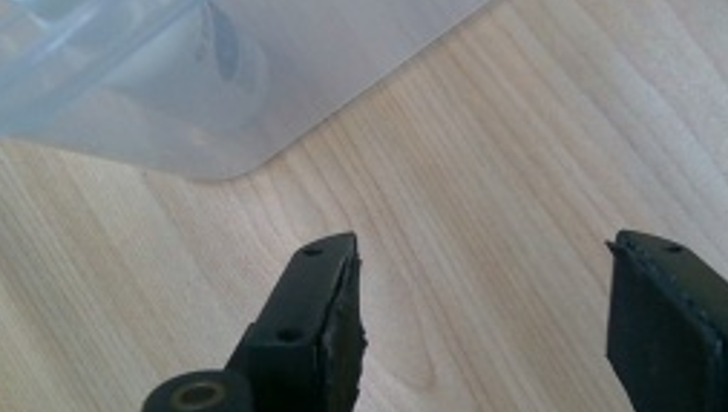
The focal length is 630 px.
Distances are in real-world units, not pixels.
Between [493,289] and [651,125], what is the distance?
0.206 ft

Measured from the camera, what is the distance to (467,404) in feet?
0.553

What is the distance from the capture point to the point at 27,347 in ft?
0.640

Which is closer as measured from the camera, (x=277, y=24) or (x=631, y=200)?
(x=631, y=200)

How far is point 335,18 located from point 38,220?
107 millimetres

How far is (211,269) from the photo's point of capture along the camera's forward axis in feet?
0.611

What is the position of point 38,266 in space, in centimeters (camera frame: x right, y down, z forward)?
(-9.6, 1.8, 19.7)

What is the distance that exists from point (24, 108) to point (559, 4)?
0.449 feet

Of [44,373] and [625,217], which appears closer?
[625,217]

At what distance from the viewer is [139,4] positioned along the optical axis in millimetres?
88

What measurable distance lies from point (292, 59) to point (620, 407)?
0.134m

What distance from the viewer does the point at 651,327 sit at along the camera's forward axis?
84 mm

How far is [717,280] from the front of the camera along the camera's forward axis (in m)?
0.080

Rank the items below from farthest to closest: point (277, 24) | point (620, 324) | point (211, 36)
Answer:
1. point (277, 24)
2. point (211, 36)
3. point (620, 324)

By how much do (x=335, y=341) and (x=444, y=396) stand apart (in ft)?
0.331

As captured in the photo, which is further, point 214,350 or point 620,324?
point 214,350

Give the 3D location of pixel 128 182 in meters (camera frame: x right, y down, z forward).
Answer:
(-0.069, -0.007, 0.194)

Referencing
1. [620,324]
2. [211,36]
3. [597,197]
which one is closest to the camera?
[620,324]

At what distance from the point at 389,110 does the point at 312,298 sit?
10.5cm

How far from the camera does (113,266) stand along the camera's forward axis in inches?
7.56

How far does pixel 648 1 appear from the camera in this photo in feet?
0.553

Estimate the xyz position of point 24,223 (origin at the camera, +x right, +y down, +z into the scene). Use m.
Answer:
(-0.101, 0.005, 0.199)

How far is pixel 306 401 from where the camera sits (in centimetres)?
7.2
